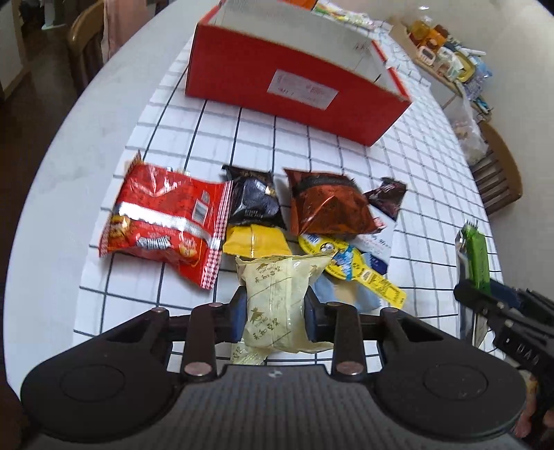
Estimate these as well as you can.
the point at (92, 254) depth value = 187 mm
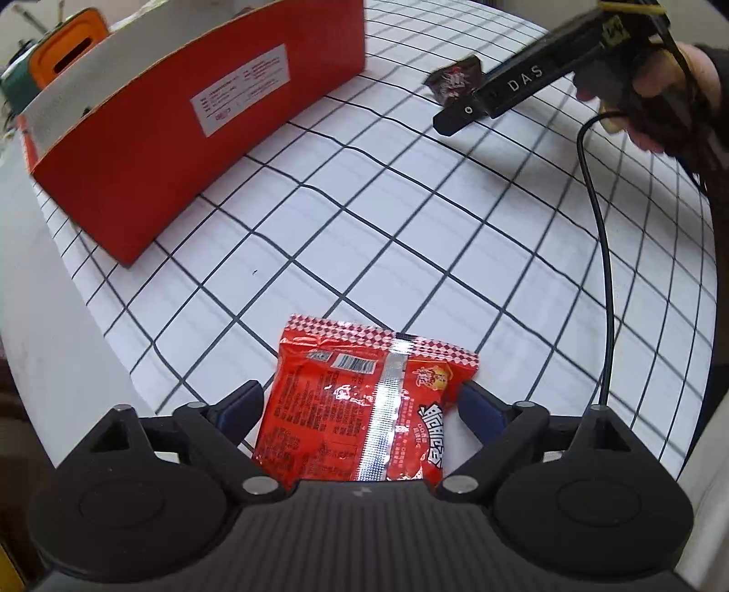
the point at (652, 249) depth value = 194 mm
